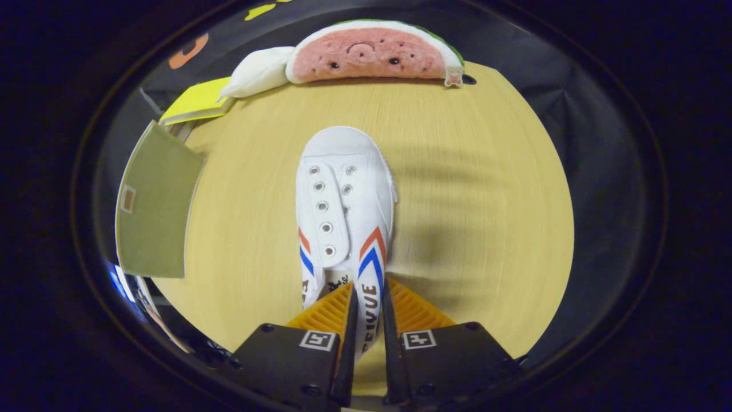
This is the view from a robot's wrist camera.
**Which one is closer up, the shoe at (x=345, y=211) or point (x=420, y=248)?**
the shoe at (x=345, y=211)

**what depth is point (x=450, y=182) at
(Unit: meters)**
roughly 0.184 meters

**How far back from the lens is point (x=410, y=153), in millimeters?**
roughly 197 millimeters

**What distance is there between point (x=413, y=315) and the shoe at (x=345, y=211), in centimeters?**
roughly 9.6 centimeters

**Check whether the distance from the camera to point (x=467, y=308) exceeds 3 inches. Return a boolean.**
true

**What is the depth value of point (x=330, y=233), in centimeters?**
roughly 13.1 centimeters

